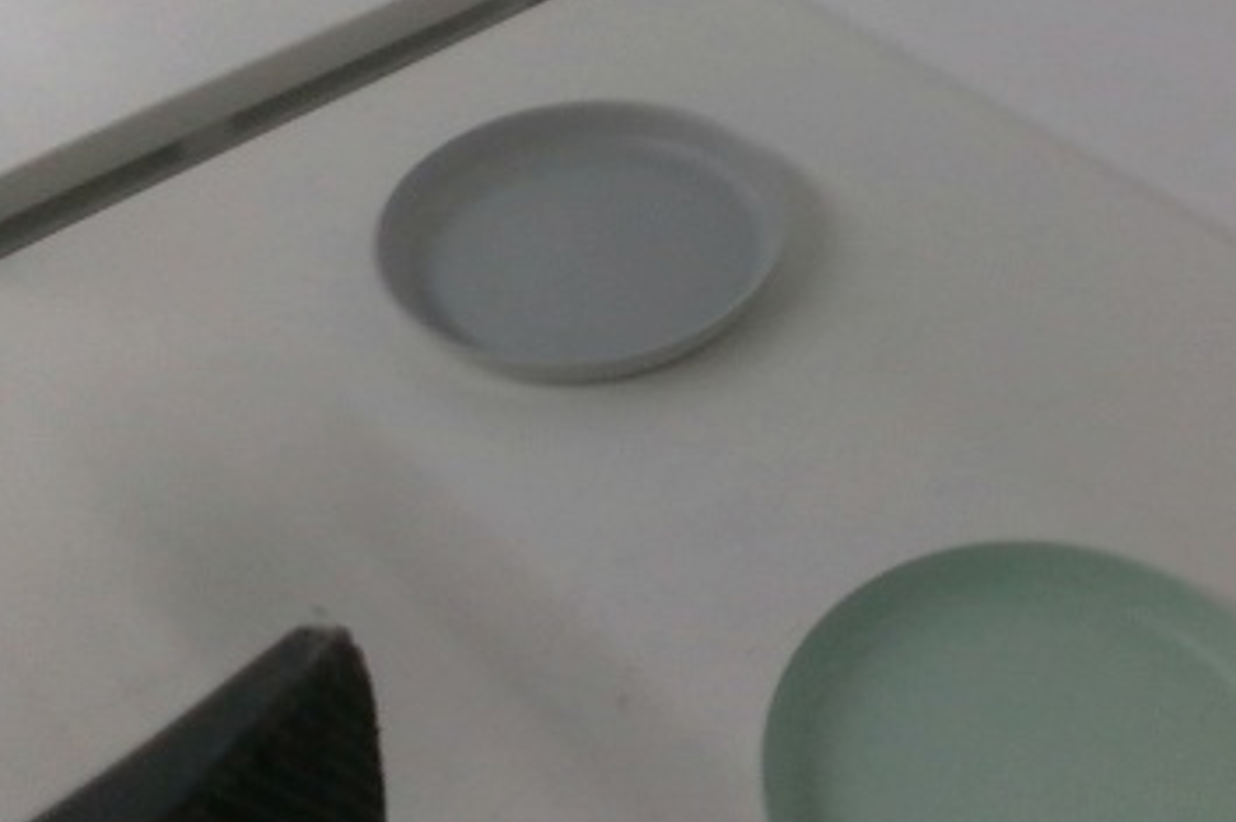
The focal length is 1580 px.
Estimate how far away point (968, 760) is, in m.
0.530
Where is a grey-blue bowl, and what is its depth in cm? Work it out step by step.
Pixel: (582, 243)
Edges: (376, 243), (810, 243)
Apparent span = 810 - 376 = 434 px
Real span: about 19.3 cm
Depth = focal length * real span / apparent span = 1580 * 19.3 / 434 = 70.3 cm
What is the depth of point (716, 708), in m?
0.548
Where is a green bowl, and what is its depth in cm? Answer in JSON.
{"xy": [1069, 746], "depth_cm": 53.1}
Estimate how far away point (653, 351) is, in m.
0.645
